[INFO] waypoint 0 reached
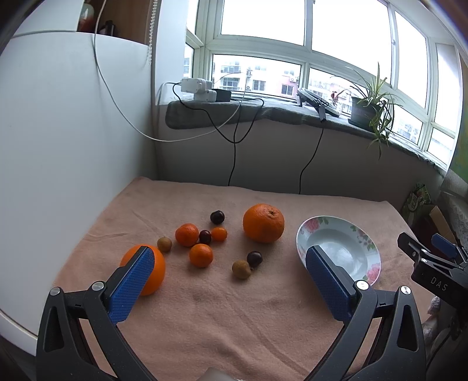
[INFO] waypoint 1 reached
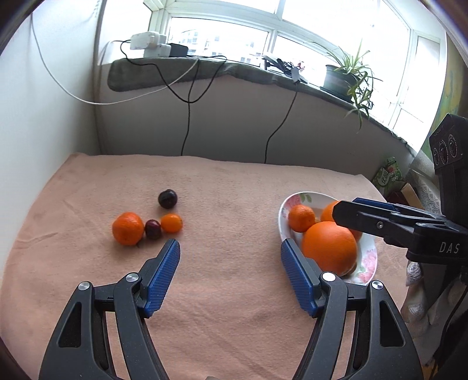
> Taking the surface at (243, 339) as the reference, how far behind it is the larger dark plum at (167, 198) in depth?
103 mm
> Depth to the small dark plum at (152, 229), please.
199 mm
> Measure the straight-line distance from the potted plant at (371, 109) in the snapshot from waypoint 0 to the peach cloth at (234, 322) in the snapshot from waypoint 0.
722 mm
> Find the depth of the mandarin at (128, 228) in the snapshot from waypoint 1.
175 mm
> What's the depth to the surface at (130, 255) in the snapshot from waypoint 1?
179 mm
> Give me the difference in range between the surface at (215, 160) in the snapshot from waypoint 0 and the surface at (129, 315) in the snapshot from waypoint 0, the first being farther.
392 mm
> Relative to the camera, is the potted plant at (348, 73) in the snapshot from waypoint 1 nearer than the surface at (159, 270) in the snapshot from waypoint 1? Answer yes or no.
No
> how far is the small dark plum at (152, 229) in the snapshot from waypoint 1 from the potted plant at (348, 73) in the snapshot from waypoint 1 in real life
624 mm
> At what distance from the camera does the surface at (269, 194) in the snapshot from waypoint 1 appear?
311 mm
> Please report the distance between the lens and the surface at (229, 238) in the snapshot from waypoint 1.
228 mm
